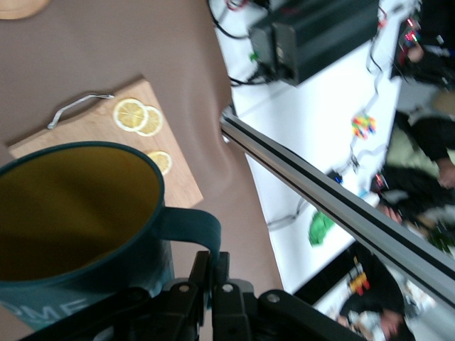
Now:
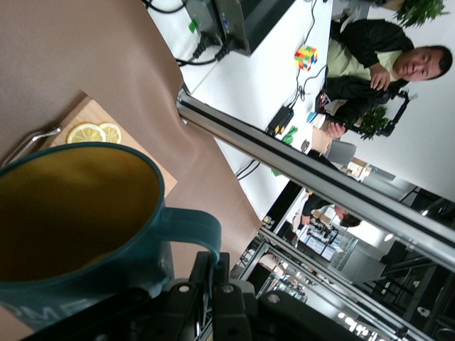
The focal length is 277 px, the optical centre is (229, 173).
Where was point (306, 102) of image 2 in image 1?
[358, 177]
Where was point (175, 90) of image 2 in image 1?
[222, 104]
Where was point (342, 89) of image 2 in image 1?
[404, 179]
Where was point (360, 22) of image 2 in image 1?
[433, 120]
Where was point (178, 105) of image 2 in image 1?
[222, 120]
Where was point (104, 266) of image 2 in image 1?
on the gripper
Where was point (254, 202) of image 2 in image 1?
[282, 268]
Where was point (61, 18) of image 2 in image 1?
[144, 11]
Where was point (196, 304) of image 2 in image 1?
on the gripper
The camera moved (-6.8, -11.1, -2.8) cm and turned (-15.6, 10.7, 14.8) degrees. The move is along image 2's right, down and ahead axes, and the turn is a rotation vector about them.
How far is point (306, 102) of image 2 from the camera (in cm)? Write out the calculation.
In image 1: (358, 177)
Lens distortion: small
With the camera's turn undone = (358, 177) rotated by (15.6, -10.7, -14.8) degrees = (291, 76)
Parallax in y = 76 - 102 = -26 px
Pixels from centre = 76 - 173 = -97 px
Depth = (focal length * move down - pixels from centre * move ahead) / parallax = (277 * (-11.1) - (-97) * (-2.8)) / (-26) = (-3074.7 - 271.6) / (-26) = -3346.3 / (-26) = 128.7 cm
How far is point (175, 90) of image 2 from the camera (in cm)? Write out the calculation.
In image 1: (222, 104)
Lens distortion: small
With the camera's turn undone = (222, 104) rotated by (15.6, -10.7, -14.8) degrees = (135, 25)
Parallax in y = 25 - 90 = -65 px
Pixels from centre = 25 - 173 = -148 px
Depth = (focal length * move down - pixels from centre * move ahead) / parallax = (277 * (-11.1) - (-148) * (-2.8)) / (-65) = (-3074.7 - 414.4) / (-65) = -3489.1 / (-65) = 53.7 cm
